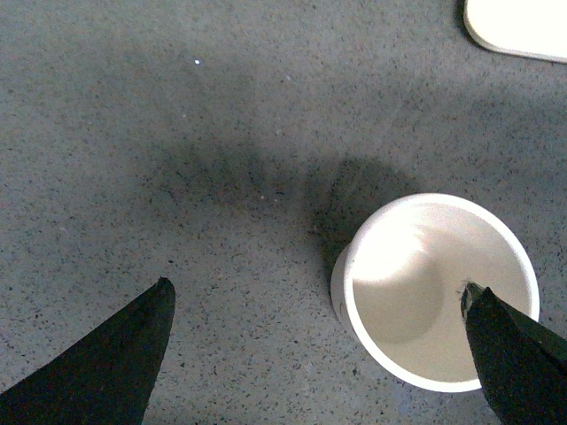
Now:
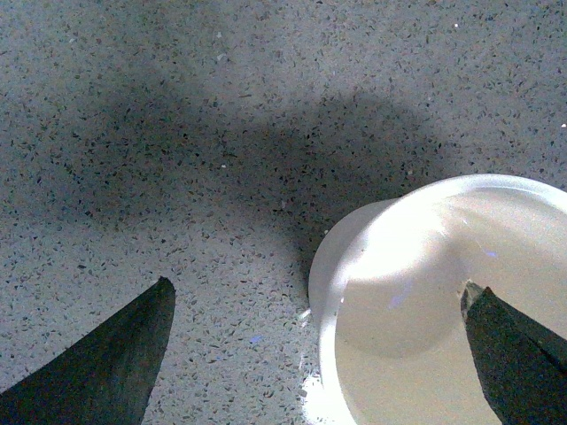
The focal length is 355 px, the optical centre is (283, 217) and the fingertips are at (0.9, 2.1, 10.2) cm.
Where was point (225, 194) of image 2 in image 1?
[275, 218]
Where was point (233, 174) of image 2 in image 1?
[282, 206]
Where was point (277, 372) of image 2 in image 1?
[304, 349]
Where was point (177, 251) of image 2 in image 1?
[239, 255]
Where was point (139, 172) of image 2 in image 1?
[218, 200]
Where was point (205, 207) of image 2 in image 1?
[261, 226]
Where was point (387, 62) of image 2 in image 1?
[387, 141]
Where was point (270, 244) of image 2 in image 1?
[304, 255]
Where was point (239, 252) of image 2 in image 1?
[282, 259]
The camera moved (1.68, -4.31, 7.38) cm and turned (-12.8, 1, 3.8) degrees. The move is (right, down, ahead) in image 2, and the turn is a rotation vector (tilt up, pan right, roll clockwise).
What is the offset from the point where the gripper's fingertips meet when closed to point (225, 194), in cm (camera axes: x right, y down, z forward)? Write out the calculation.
In image 1: (275, 218)
Lens distortion: small
Without the rotation = (275, 218) rotated by (12.8, -1, -3.8) degrees = (266, 138)
Shift in y = 138 - 194 = -56 px
Pixels from centre = 138 - 217 = -79 px
Depth = (focal length · move down - pixels from centre · move ahead) / shift = (355 · (-4.31) - (-79) · 7.38) / (-56) = (-1530.05 - (-583.02)) / (-56) = -947.03 / (-56) = 16.9 cm
Right of the camera = (x - centre x) · depth / focal length = (225 - 283) · 16.9 / 355 = -2.8 cm
Down from the camera = (y - centre y) · depth / focal length = (194 - 217) · 16.9 / 355 = -1.1 cm
Offset = (right, down, depth) - fingertips = (-2.8, -1.1, 16.9) - (0.9, 2.1, 10.2) = (-3.7, -3.2, 6.7) cm
Between the fingers? no
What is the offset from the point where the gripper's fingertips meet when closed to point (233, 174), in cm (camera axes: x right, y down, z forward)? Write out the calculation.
In image 1: (282, 206)
Lens distortion: small
Without the rotation = (282, 206) rotated by (12.8, -1, -3.8) degrees = (272, 125)
Shift in y = 125 - 174 = -49 px
Pixels from centre = 125 - 217 = -92 px
Depth = (focal length · move down - pixels from centre · move ahead) / shift = (355 · (-4.31) - (-92) · 7.38) / (-49) = (-1530.05 - (-678.96)) / (-49) = -851.09 / (-49) = 17.4 cm
Right of the camera = (x - centre x) · depth / focal length = (233 - 283) · 17.4 / 355 = -2.5 cm
Down from the camera = (y - centre y) · depth / focal length = (174 - 217) · 17.4 / 355 = -2.1 cm
Offset = (right, down, depth) - fingertips = (-2.5, -2.1, 17.4) - (0.9, 2.1, 10.2) = (-3.4, -4.2, 7.2) cm
Between the fingers? no
